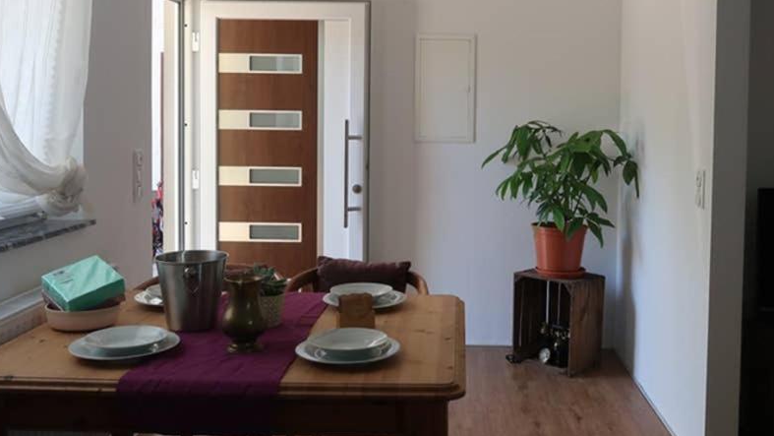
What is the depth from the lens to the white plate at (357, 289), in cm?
242.6
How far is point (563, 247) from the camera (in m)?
3.832
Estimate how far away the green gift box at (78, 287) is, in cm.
202.9
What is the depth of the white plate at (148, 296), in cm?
222.6
